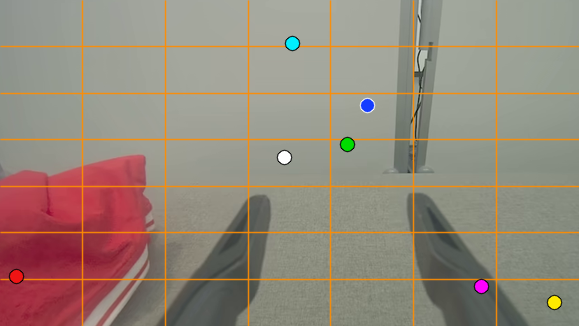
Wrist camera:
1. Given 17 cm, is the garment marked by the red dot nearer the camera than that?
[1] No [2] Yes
1
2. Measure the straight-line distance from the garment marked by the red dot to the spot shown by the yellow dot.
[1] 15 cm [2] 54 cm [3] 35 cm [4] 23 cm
3
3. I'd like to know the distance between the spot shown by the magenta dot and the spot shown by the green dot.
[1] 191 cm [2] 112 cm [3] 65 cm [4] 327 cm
3
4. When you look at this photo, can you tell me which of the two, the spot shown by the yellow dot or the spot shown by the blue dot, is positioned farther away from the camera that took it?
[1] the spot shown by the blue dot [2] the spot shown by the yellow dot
1
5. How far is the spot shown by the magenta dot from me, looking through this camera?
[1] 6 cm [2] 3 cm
1
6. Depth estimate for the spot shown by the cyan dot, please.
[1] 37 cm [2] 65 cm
2
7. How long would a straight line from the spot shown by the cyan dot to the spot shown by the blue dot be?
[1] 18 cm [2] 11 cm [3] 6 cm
1
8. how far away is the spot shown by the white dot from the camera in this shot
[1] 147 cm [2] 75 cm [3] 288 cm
2
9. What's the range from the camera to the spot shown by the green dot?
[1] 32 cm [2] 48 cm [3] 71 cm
3
